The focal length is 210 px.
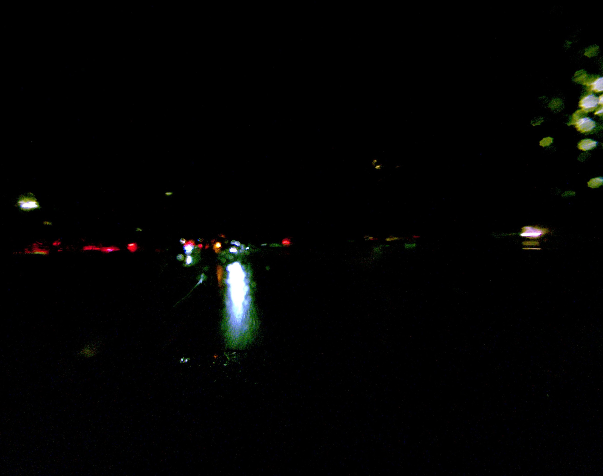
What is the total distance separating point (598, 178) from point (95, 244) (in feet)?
195

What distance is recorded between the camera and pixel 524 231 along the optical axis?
91.0 ft

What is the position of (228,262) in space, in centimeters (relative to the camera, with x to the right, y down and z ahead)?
(-532, 161, 1522)

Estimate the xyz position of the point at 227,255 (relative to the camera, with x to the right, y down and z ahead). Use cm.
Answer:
(-563, 115, 1578)

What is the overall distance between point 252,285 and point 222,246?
973cm

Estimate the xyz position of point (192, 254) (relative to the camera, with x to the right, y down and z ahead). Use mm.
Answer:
(-14071, 1768, 26908)

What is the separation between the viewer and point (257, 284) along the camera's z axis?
7.66 meters

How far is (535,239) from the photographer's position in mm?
24561

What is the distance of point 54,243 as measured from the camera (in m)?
6.65

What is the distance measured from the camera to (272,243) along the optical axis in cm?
3336

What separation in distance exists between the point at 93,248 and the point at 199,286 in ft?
14.9

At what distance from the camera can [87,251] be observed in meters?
8.39

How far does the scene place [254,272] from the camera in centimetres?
1059

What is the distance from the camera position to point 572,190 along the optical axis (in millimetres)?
35034

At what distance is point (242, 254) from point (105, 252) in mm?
8118

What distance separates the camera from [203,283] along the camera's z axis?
8342 millimetres

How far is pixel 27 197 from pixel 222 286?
6273mm
